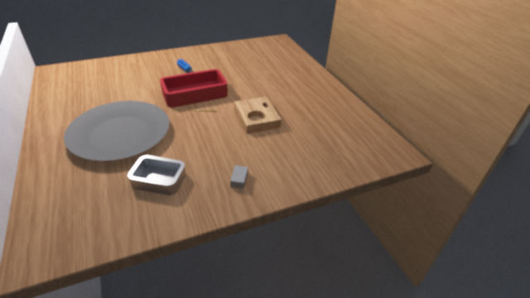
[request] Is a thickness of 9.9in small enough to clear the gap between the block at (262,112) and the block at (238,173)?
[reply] No.
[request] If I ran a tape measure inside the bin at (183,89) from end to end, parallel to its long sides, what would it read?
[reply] Approx. 5.9in.
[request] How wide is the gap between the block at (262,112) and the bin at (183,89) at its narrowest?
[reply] Approx. 2.5in.
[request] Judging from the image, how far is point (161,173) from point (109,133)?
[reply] Approx. 7.5in.
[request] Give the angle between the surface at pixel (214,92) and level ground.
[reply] Approx. 90°.
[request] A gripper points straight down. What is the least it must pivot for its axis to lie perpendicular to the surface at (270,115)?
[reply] Approx. 0°.
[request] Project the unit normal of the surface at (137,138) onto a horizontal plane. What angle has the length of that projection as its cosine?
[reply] Approx. 88°.
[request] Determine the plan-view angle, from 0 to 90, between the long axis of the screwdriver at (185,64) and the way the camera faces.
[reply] Approx. 40°.
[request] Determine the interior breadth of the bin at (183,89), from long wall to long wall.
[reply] Approx. 3.0in.
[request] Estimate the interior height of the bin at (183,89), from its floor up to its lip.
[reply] Approx. 1.3in.
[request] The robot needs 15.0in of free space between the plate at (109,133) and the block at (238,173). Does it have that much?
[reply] No.
